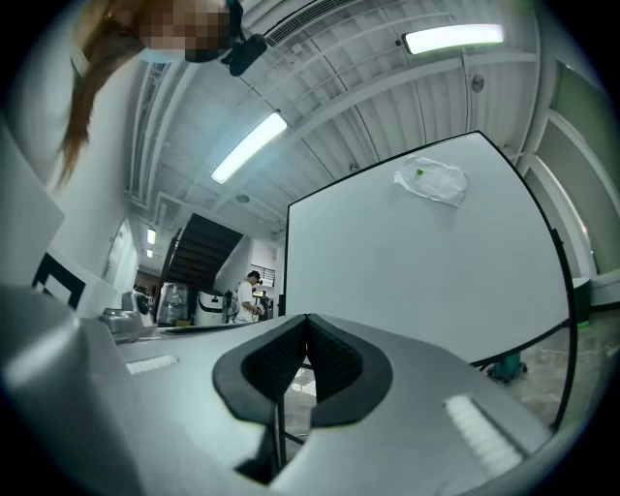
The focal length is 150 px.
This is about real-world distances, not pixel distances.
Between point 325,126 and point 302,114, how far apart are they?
269mm

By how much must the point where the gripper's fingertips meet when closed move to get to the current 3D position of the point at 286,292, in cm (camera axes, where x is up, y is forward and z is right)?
(-17.3, 54.4, -10.0)

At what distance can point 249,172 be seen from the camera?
1617 millimetres

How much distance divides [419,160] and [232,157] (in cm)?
155.7

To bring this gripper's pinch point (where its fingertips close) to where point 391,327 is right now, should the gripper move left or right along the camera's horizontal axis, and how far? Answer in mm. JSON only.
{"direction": "right", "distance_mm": 258}

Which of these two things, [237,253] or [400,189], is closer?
[400,189]

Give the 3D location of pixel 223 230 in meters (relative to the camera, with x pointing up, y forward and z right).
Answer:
(0.276, 2.848, -1.832)

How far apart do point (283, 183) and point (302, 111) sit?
1.01m

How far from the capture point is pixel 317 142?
146.6 centimetres

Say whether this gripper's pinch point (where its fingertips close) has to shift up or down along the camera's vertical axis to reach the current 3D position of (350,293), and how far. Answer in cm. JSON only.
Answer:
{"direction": "down", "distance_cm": 12.4}

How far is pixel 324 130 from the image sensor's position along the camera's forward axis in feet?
4.35

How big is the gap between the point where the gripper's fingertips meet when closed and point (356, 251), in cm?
46.3

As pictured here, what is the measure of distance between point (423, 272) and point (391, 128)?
170.2 cm

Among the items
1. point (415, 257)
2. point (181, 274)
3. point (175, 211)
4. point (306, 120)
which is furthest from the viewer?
point (181, 274)

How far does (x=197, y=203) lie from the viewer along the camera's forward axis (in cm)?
213.5

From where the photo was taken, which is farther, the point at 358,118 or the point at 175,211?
the point at 175,211

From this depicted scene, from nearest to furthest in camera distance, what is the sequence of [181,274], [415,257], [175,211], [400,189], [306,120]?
[415,257] < [400,189] < [306,120] < [175,211] < [181,274]

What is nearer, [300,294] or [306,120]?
[300,294]

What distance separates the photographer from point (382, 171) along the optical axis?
576mm

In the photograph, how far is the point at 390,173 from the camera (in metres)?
0.55

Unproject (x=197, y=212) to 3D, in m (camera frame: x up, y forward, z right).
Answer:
(0.547, 2.229, -2.019)

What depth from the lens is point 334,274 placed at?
0.55m

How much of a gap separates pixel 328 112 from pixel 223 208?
2.29 metres

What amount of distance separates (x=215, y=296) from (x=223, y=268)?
3.349ft

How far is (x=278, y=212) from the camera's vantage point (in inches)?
101.78

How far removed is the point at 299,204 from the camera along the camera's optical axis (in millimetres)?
811

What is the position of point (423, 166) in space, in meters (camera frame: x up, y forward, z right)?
(0.312, 0.464, 0.464)
